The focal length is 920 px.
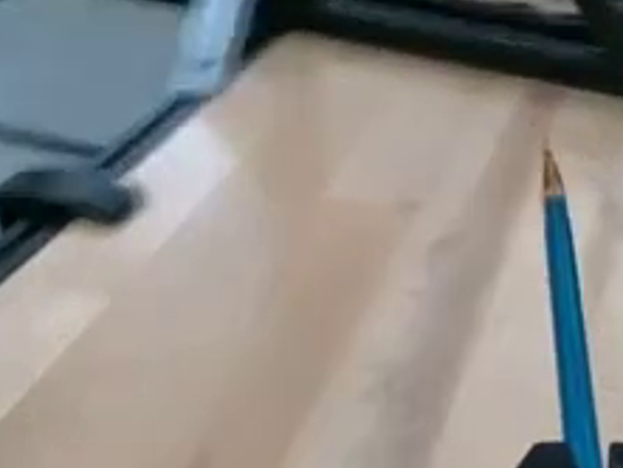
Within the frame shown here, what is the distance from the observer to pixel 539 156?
19.35 inches

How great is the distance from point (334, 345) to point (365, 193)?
11.8 centimetres

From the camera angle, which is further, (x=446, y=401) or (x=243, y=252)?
(x=243, y=252)

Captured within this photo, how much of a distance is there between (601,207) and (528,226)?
0.05 m

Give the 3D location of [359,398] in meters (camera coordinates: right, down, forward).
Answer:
(0.018, 0.060, 0.334)

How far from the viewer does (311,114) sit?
0.53 m

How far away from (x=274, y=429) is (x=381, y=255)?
4.59 inches

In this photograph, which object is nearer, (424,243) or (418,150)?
(424,243)

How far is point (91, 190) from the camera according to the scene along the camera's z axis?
1.432ft

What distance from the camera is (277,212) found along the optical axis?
440 mm

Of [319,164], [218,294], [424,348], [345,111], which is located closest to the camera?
[424,348]

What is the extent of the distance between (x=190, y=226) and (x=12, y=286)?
0.08 m

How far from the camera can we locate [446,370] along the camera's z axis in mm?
345

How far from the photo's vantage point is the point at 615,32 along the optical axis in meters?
0.54

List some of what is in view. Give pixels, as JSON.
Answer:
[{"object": "brush", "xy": [573, 418]}]

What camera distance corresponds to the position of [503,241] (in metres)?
0.42

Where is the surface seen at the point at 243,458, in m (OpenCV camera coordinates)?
(-0.022, 0.075, 0.310)

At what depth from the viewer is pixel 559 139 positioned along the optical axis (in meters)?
0.51
